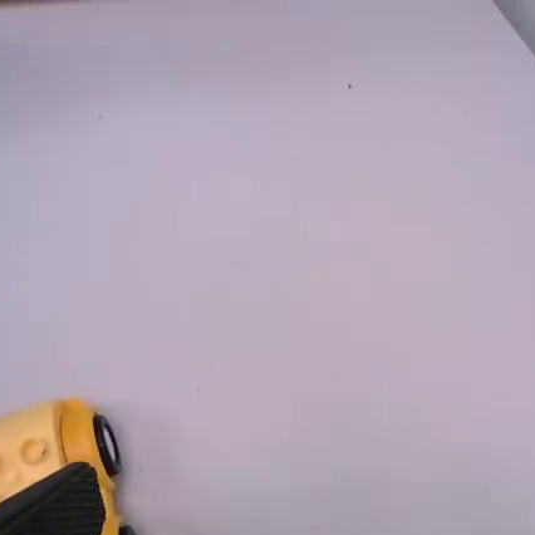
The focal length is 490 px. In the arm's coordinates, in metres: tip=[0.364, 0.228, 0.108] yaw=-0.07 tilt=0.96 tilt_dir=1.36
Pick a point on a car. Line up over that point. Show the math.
Car: at (1, 455)
Spot straight below the gripper: (275, 534)
Gap right in the image ~ -0.105 m
Gap up in the image ~ 0.024 m
Image right, in the arm's axes = (cos(yaw), sin(yaw)) = (cos(-0.07), sin(-0.07)) = (0.998, -0.070)
Image up, in the arm's axes = (-sin(yaw), cos(yaw)) = (0.070, 0.998)
Move = gap right * image right + gap up * image up = -0.105 * (0.998, -0.070) + 0.024 * (0.070, 0.998) = (-0.103, 0.031) m
New position = tip + move = (0.364, 0.228) + (-0.103, 0.031) = (0.261, 0.259) m
Length of the move = sqrt((-0.103)**2 + 0.031**2) = 0.108 m
Already lined up (within 0.02 m)? 0.108 >= 0.02, so no
